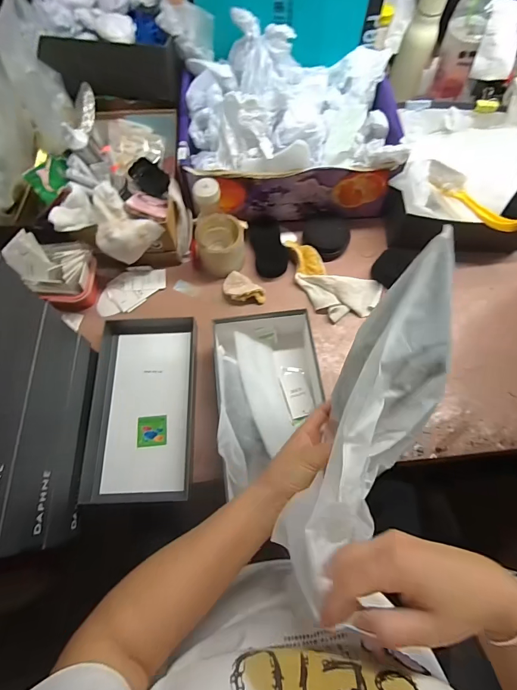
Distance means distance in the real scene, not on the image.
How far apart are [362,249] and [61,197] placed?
1.866ft

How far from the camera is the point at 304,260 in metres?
0.687

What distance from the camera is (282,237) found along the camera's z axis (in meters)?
0.725

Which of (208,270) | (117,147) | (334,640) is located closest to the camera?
(334,640)

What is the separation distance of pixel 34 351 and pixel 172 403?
23.0 centimetres

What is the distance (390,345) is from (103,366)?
1.623ft

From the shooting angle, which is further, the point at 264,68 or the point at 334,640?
the point at 264,68

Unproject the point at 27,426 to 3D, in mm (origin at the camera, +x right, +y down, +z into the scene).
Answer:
(-277, 98, 419)

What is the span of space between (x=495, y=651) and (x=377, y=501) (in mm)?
300

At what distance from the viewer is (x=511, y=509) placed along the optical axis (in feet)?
2.753

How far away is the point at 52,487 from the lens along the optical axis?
1.527 feet

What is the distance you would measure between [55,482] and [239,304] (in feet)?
1.330

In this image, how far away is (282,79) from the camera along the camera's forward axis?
2.041 feet

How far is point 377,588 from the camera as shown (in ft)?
0.842

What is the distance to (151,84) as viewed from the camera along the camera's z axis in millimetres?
727

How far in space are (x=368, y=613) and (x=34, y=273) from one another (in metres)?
0.685

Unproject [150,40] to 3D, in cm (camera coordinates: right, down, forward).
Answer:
(-20.4, -57.7, 67.0)

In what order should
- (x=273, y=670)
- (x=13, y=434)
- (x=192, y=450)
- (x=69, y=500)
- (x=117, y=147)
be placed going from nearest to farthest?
(x=273, y=670), (x=13, y=434), (x=69, y=500), (x=192, y=450), (x=117, y=147)

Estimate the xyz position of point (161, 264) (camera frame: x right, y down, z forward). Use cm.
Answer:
(-19.3, -15.8, 69.5)

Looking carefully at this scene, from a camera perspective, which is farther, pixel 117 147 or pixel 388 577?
pixel 117 147

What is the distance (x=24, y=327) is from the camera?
1.399 ft

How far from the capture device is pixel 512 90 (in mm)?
714
